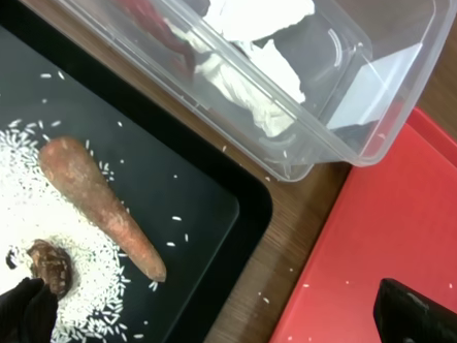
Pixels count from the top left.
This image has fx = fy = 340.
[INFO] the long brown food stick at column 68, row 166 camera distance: 218 millimeters
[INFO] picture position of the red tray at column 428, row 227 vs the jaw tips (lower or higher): higher
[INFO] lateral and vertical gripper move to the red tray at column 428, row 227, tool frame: 234 millimeters right and 137 millimeters down
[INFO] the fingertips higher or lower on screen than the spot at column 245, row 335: higher
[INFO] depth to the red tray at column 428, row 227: 363 millimeters
